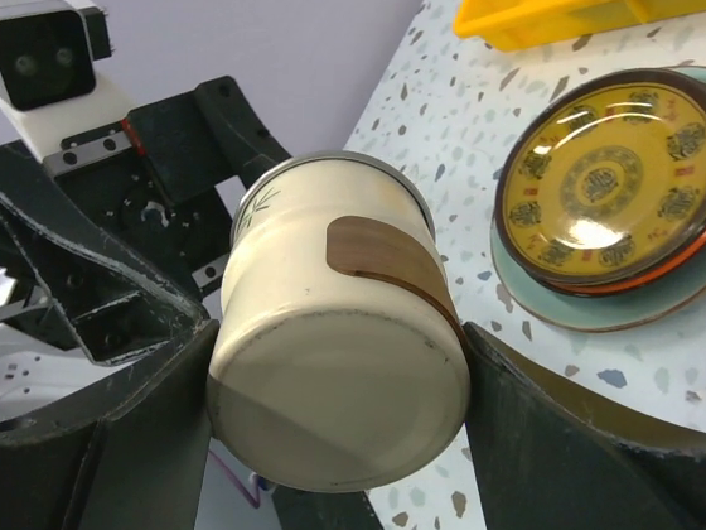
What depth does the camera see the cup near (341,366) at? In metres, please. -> It's 0.105 metres away.
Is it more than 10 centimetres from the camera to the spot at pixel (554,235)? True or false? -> true
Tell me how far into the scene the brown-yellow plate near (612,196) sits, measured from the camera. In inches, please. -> Close to 12.9 inches.
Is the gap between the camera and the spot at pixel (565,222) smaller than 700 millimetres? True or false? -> true
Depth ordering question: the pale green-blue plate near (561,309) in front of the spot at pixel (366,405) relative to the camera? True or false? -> false
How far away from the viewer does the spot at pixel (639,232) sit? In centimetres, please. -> About 30.6 centimetres.
